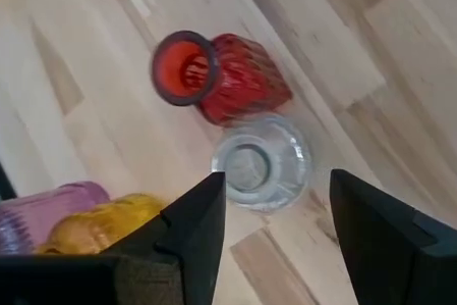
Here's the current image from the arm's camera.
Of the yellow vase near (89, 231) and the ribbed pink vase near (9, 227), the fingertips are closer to the yellow vase.
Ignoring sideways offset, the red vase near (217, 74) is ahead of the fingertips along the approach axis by sixty-eight millimetres.
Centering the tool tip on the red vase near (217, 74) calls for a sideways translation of twenty-six millimetres left.
